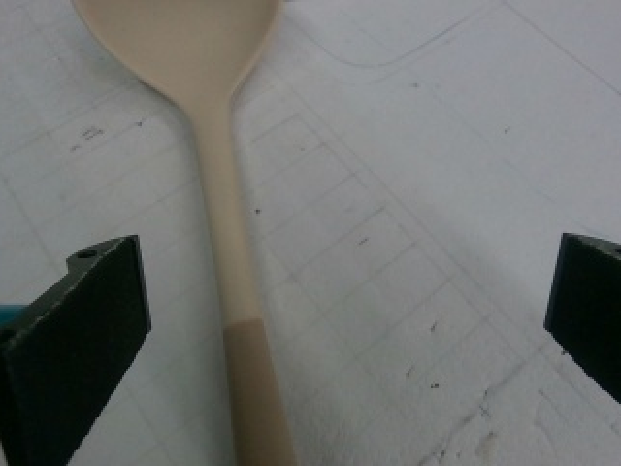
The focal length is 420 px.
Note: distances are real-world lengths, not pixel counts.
Euclidean distance the spot at pixel x=165, y=445 to the spot at pixel x=517, y=321	13.1 cm
Euclidean distance the spot at pixel x=284, y=261 to the spot at pixel x=464, y=445	8.9 cm
Euclidean distance the spot at pixel x=344, y=119 to the spot at pixel x=278, y=166	3.8 cm
more distant of the spot at pixel x=278, y=166 / the spot at pixel x=464, y=445	the spot at pixel x=278, y=166
the spot at pixel x=344, y=119 depth	18.9 cm
